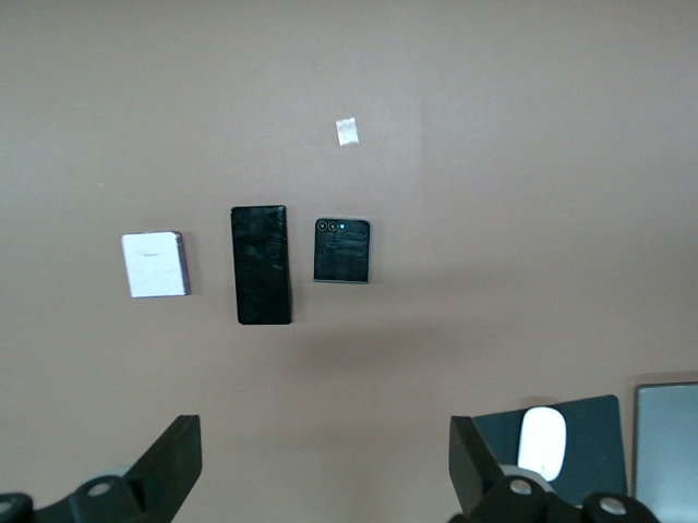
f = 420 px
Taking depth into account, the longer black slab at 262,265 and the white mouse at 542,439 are 44.9 cm apart.
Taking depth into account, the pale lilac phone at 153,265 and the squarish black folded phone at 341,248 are 24.7 cm apart.
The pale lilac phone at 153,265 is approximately 8.0 cm in width.
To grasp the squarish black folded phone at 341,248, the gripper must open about 7.1 cm.
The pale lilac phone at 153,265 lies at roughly 54.9 cm from the camera.
